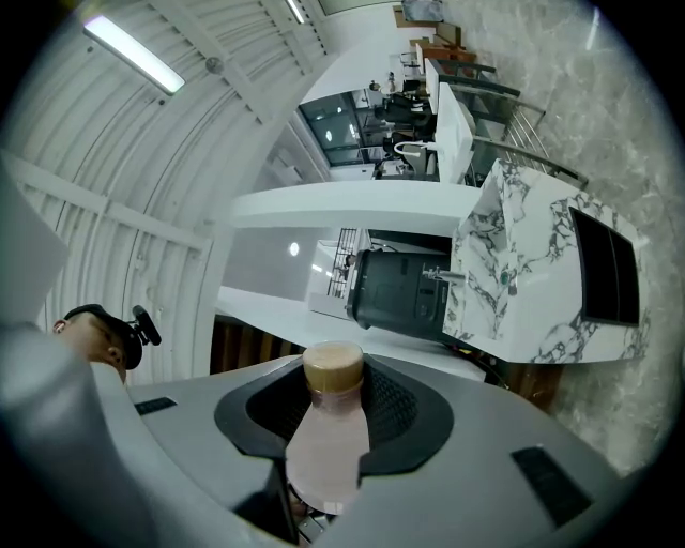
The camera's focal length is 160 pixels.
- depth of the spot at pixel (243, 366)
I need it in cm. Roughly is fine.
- Close to 179 cm.
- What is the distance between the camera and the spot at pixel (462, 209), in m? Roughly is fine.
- The camera is 0.66 m from the spot at pixel (462, 209).
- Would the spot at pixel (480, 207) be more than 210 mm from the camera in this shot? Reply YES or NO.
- YES
